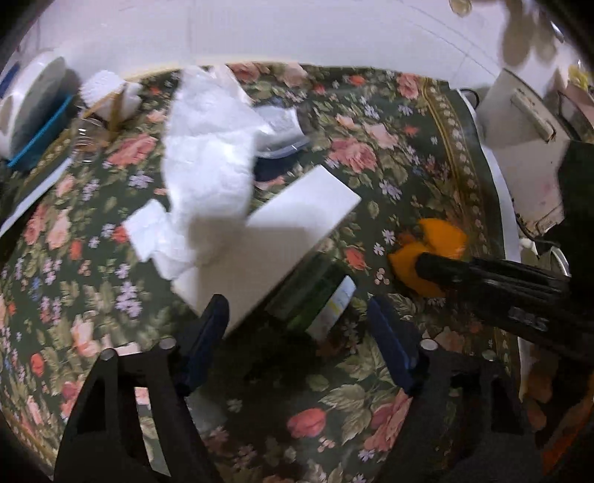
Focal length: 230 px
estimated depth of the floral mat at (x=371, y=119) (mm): 282
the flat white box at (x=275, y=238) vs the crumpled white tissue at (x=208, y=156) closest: crumpled white tissue
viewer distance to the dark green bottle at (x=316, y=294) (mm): 122
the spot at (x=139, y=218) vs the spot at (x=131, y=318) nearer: spot at (x=131, y=318)
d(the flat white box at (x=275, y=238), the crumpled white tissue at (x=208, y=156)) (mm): 71
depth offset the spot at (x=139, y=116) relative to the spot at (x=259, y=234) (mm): 66
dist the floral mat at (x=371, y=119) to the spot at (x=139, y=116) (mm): 326
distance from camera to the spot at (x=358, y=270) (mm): 174
